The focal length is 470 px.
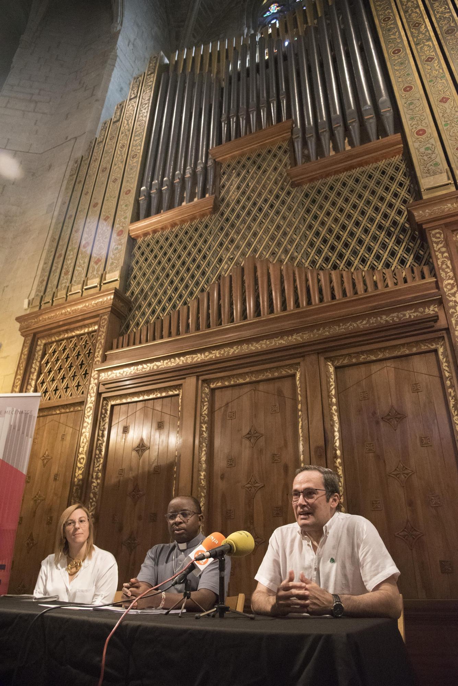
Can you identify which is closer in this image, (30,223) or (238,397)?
(238,397)

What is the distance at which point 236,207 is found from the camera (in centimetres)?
564

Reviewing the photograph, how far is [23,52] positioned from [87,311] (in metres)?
7.02

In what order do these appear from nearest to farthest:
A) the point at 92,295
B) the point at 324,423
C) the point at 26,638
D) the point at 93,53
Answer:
the point at 26,638, the point at 324,423, the point at 92,295, the point at 93,53

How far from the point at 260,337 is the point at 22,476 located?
2.50 metres

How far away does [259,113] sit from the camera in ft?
20.9

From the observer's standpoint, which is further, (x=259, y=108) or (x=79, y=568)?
(x=259, y=108)

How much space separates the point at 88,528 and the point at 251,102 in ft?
18.8

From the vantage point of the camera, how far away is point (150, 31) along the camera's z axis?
32.7 ft

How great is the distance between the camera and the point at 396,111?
5.32m

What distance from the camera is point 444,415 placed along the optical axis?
11.5 feet

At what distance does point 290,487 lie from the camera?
3.84 m

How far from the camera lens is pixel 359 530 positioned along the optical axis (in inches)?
82.8

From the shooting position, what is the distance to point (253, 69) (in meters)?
6.91

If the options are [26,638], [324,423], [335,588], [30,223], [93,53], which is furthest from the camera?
[93,53]

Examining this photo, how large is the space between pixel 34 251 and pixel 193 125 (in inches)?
115

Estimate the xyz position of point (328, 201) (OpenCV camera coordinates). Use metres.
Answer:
(1.06, -1.51, 5.06)

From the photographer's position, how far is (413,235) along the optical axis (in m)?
4.38

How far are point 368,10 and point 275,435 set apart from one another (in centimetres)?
583

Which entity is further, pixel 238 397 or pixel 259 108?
pixel 259 108

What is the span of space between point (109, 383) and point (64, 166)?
445 cm

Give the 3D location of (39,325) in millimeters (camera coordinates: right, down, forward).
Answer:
(-2349, -220, 5902)

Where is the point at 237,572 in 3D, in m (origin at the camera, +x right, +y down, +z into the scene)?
(0.07, 1.81, 3.74)
